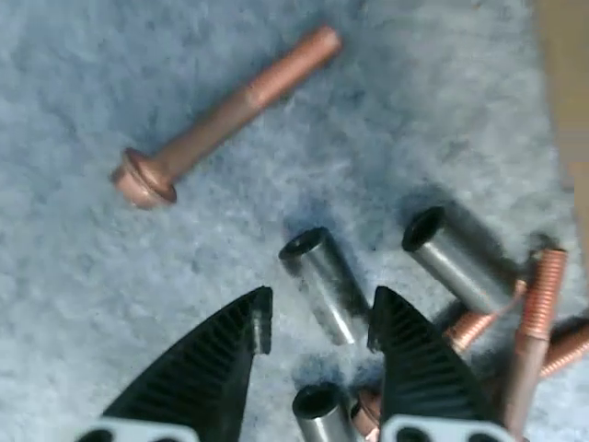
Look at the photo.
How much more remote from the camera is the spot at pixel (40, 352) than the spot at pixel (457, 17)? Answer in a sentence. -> In this image, the spot at pixel (40, 352) is behind the spot at pixel (457, 17) by roughly 2.7 centimeters.
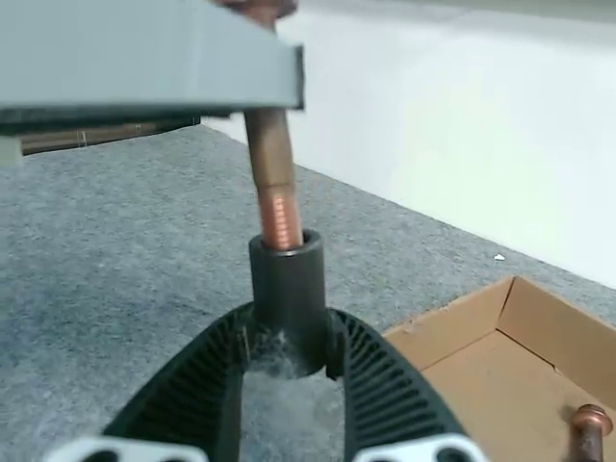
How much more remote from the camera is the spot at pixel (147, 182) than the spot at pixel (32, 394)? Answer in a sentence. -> In this image, the spot at pixel (147, 182) is behind the spot at pixel (32, 394) by roughly 29.3 centimeters.
